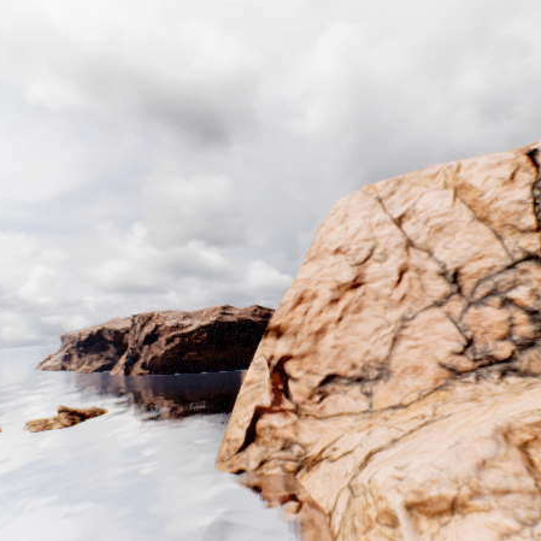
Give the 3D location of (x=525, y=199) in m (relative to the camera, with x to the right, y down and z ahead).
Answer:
(21.37, -5.81, 32.60)

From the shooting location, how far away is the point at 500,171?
35092mm

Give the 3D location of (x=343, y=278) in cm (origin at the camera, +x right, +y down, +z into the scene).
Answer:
(808, 108, 4224)

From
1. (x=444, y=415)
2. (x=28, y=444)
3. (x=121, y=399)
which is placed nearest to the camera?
(x=444, y=415)

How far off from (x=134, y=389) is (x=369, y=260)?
5290cm

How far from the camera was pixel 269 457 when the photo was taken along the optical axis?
2964cm

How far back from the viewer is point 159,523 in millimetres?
22139

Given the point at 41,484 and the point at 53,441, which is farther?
the point at 53,441

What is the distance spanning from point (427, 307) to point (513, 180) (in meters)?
13.2

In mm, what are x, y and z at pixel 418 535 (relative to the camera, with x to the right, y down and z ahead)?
(5486, 9825, 13559)

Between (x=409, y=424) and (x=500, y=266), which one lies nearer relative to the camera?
(x=409, y=424)

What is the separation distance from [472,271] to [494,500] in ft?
81.9

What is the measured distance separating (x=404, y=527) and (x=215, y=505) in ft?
46.4

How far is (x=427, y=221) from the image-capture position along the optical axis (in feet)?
131

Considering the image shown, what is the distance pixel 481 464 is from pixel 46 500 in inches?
1109

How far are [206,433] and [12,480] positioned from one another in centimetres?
1730

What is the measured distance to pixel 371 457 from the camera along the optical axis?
21.7 meters

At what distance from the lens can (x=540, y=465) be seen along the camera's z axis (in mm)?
13575

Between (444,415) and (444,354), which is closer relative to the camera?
(444,415)

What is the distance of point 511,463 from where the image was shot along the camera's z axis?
13.9 metres

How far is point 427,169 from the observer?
4450 centimetres

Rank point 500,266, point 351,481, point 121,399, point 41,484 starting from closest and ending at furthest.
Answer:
point 351,481 → point 41,484 → point 500,266 → point 121,399

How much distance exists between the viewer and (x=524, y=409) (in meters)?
16.5
